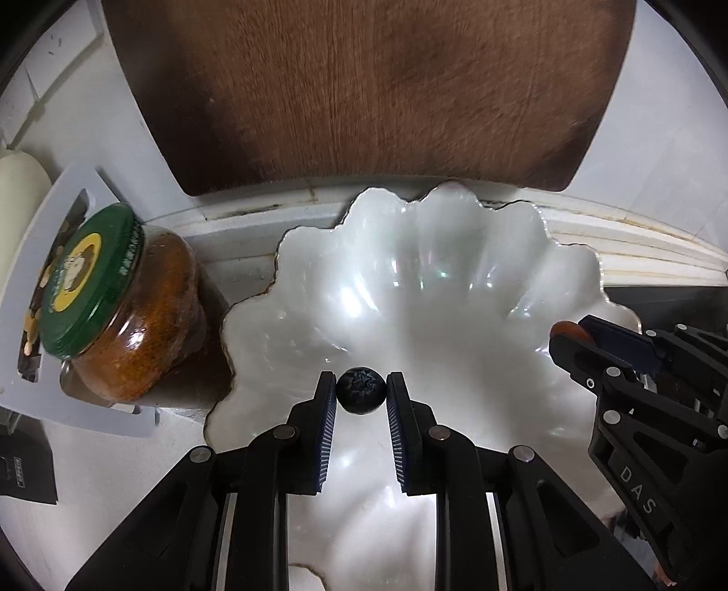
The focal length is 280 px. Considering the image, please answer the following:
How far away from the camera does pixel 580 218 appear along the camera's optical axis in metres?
0.204

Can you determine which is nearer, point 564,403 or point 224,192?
point 564,403

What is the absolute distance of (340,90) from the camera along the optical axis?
10.3 centimetres

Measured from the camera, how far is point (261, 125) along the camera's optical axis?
11.7 cm

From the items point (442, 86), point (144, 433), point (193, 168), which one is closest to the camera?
point (442, 86)

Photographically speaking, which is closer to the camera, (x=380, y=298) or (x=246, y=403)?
(x=246, y=403)

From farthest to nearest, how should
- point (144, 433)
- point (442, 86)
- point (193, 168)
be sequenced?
1. point (144, 433)
2. point (193, 168)
3. point (442, 86)

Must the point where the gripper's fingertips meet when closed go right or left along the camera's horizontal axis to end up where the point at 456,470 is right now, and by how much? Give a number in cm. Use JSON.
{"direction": "right", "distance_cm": 2.3}

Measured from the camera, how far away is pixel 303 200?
21.2cm

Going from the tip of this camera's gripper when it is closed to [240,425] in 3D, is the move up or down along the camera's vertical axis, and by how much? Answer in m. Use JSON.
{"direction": "down", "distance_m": 0.028}

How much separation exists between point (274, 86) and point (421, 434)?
0.157 meters

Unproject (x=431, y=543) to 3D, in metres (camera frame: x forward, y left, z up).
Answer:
(0.131, -0.046, -0.154)

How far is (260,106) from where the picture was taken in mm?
106

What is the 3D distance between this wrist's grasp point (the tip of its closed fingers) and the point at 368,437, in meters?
0.067

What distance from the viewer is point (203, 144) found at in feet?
0.396

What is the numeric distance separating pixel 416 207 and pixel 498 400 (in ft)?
0.498

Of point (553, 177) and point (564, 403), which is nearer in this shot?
point (553, 177)

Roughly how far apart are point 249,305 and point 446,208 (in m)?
0.150

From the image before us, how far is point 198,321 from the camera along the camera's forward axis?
0.125m

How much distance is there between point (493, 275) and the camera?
8.07 inches

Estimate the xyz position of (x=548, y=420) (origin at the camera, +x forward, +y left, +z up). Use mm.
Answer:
(164, -142, -84)

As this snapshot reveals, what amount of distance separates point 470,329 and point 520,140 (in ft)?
0.456

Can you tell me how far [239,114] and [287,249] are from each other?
8.6 cm

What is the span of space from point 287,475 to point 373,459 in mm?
120

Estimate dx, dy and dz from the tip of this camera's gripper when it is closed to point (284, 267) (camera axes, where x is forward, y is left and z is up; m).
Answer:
(0.033, 0.046, 0.060)

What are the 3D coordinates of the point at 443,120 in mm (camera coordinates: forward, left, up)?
(117, -43, 98)

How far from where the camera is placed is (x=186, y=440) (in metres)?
0.181
